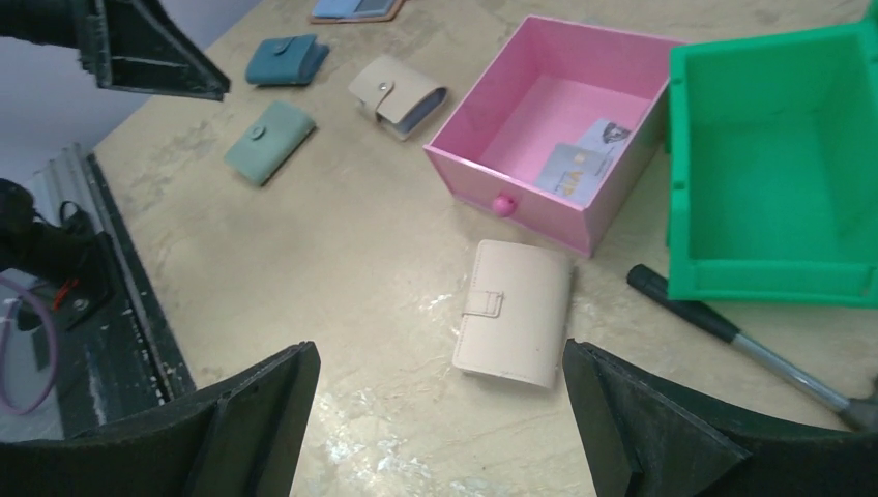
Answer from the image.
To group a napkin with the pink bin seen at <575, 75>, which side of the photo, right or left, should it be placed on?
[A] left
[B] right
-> B
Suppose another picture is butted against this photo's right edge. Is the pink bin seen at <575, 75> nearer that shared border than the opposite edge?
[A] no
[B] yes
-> B
